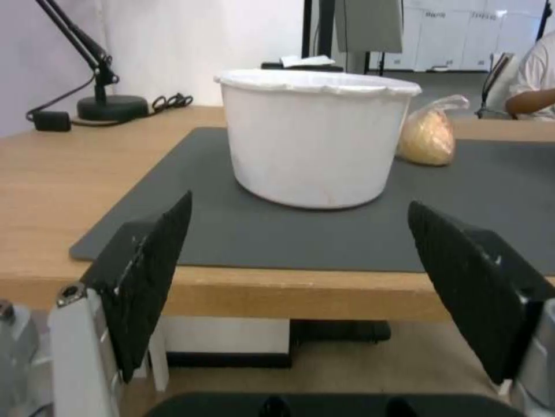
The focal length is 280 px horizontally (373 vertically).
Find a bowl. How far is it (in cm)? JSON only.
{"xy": [318, 139], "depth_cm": 25.8}
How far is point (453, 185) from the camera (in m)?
0.383
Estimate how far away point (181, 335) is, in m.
1.091
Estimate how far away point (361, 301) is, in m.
0.227
